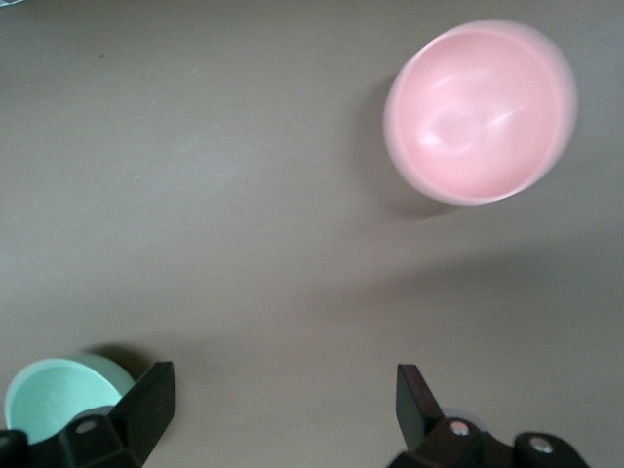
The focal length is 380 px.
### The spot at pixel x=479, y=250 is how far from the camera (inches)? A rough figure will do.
14 in

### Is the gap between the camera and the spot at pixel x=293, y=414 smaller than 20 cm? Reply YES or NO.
NO

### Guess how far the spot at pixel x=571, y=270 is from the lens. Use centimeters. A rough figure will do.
35 cm

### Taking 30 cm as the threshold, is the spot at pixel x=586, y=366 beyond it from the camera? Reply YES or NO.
YES

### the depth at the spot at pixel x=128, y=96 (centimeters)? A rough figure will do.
38 cm

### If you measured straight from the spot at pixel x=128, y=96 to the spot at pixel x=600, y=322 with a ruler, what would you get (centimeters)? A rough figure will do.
51 cm

